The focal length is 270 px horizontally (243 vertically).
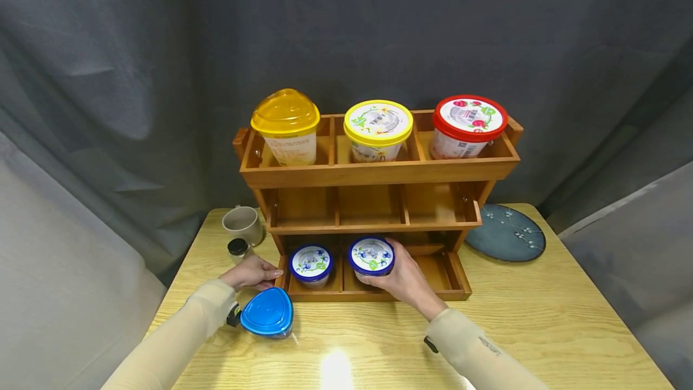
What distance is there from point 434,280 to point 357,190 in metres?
0.319

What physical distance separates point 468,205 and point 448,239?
15.3 cm

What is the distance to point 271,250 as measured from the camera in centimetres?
75.9

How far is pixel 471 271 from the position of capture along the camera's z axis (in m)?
0.632

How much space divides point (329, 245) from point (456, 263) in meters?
0.300

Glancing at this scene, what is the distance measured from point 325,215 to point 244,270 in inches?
7.95

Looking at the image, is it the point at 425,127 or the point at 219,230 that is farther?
the point at 219,230

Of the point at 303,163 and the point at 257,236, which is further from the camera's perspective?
the point at 257,236

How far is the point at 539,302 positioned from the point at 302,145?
2.056 feet

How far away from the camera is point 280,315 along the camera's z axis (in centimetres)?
48.8

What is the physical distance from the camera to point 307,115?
1.143 feet

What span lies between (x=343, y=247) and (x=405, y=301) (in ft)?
0.741

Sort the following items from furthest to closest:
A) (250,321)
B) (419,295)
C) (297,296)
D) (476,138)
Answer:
(297,296) → (250,321) → (419,295) → (476,138)

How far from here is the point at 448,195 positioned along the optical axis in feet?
1.776

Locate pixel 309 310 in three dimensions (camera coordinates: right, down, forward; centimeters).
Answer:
(-6.2, 28.7, 59.0)

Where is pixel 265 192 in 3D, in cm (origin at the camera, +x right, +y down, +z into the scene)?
(-13.5, -0.4, 49.9)

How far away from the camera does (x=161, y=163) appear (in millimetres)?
518

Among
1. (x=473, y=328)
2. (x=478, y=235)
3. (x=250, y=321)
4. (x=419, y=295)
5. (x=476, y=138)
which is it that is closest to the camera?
(x=476, y=138)

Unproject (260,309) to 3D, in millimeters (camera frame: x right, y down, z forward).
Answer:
(-143, 238, 493)

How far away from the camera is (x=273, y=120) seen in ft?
1.156

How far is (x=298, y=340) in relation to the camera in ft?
1.803

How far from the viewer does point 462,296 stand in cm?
56.2

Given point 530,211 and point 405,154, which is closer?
point 405,154
